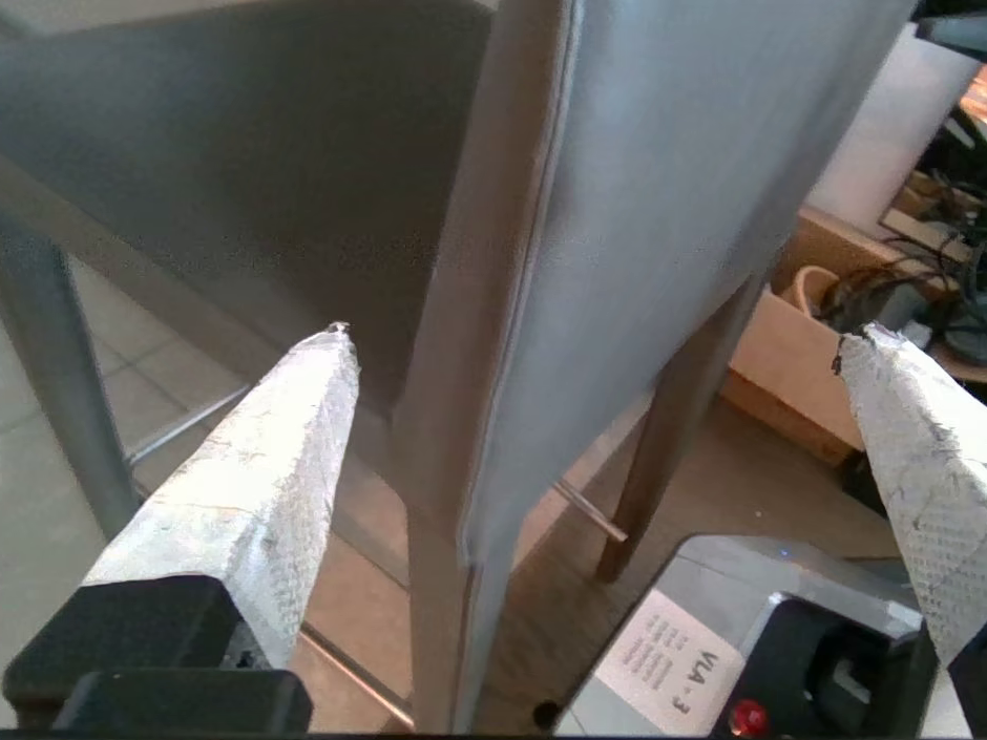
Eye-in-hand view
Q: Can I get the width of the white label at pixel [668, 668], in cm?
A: Approximately 9.9 cm.
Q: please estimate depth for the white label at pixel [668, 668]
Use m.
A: Roughly 0.568 m.
